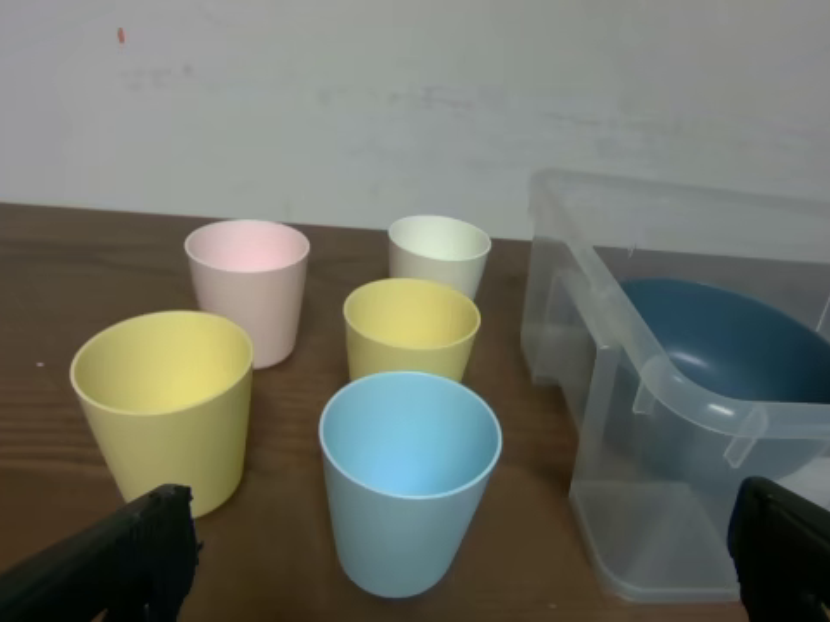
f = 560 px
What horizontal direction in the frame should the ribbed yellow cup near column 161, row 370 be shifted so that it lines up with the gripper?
Right.
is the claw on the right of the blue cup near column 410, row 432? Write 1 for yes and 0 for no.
1
